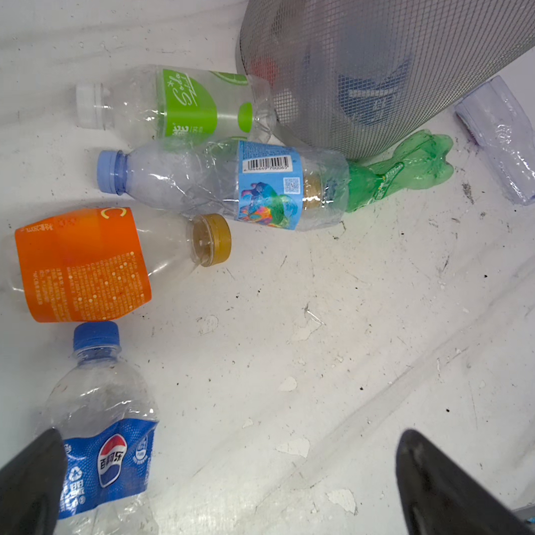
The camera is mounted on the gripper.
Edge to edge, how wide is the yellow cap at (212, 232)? 31 millimetres
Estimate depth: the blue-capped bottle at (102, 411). 207 millimetres
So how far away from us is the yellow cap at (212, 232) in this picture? 266 millimetres
